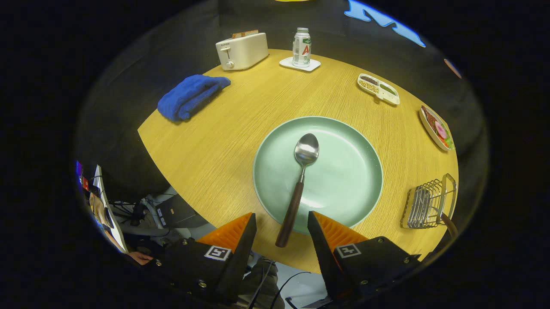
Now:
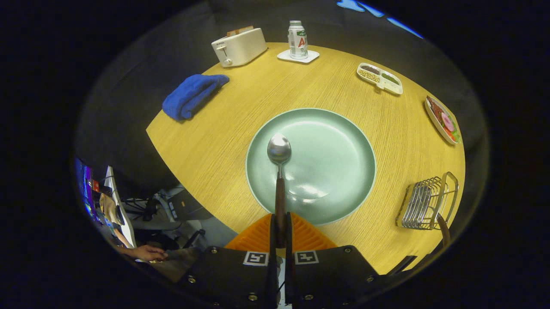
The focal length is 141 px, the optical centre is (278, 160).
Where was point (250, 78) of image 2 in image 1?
[252, 82]
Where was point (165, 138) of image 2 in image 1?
[158, 139]
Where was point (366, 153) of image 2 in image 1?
[372, 160]
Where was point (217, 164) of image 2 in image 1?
[218, 170]
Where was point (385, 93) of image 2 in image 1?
[384, 104]
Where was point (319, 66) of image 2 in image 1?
[321, 75]
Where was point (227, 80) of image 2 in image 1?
[228, 82]
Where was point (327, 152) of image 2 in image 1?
[335, 159]
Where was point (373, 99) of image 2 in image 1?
[373, 109]
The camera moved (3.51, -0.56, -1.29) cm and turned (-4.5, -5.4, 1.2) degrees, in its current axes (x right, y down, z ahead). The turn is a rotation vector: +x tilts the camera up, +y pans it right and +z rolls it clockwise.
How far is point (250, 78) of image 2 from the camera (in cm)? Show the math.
Same point in image 1: (252, 82)
Lens distortion: too large to triangulate
Estimated depth ≈ 35.8 cm
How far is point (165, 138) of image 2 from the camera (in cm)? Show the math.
Same point in image 1: (158, 139)
Lens distortion: too large to triangulate
Estimated depth ≈ 32.8 cm
